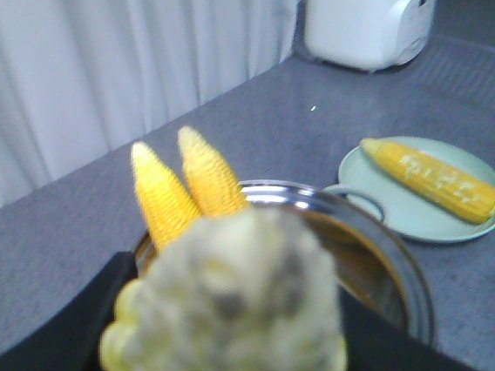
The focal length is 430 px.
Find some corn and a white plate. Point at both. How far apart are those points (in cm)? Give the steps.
Corn: pixel (466, 196), depth ≈ 51.8 cm
White plate: pixel (414, 217), depth ≈ 54.7 cm
Offset across the image ≈ 5.5 cm
Depth offset = 54.7 − 51.8 = 2.9 cm
Total distance = √(offset across the image² + depth offset²) = √(5.5² + 2.9²) = 6.2 cm
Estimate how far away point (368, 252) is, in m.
0.374
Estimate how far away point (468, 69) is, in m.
0.836
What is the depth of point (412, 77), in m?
0.826
